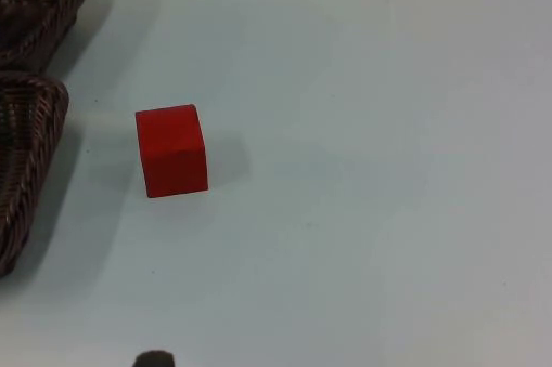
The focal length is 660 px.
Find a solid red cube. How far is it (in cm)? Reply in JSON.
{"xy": [169, 134], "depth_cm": 48.7}
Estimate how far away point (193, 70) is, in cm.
61.8
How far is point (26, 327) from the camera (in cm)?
44.7
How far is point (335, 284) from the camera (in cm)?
45.5
